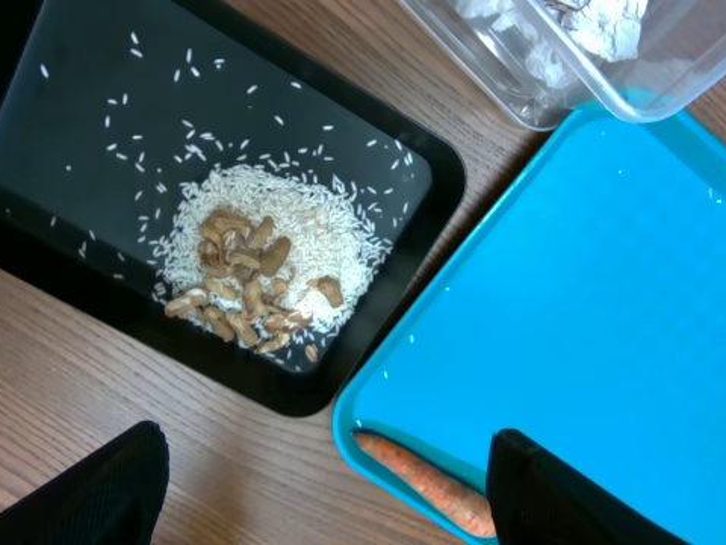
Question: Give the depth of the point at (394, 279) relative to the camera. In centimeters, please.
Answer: 31.9 cm or so.

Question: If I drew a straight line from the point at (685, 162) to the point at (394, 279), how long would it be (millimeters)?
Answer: Just about 194 mm.

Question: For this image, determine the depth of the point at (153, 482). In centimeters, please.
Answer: Roughly 8.6 cm from the viewpoint.

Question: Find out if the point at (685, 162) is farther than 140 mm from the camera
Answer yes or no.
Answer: yes

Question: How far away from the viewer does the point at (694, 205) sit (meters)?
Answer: 0.324 m, roughly.

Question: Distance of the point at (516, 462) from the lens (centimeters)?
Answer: The depth is 8.5 cm.

